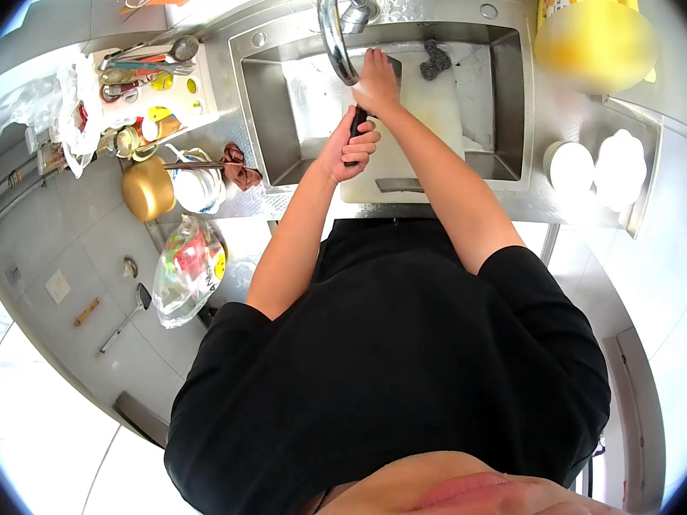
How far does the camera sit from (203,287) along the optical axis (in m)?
0.81

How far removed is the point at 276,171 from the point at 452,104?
1.823 ft

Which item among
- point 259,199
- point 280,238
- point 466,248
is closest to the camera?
point 466,248

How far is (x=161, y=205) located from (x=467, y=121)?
1.02 m

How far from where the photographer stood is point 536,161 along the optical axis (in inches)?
17.76

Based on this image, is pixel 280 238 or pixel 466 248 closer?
pixel 466 248

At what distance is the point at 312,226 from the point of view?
0.43m

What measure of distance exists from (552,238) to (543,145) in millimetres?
1130

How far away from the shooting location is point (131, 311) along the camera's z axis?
739mm

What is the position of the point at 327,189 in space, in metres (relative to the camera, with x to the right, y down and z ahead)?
(-0.029, -0.120, 0.454)

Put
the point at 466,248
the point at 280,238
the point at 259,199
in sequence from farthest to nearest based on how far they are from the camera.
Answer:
the point at 259,199, the point at 280,238, the point at 466,248

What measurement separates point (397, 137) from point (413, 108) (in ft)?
0.66

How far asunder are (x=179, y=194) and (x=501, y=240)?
79.3cm

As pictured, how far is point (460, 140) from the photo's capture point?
0.52 metres

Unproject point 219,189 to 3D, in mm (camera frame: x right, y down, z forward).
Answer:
(-356, -192, 683)

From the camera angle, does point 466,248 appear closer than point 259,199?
Yes

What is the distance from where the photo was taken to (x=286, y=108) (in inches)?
27.84

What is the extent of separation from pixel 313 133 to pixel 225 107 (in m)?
0.28

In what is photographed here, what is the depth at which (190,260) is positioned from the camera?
723 millimetres

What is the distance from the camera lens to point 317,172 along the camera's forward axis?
1.454 ft

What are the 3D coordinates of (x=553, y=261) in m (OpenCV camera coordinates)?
(9.502, 0.222, 9.213)

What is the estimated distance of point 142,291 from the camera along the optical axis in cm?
82.0
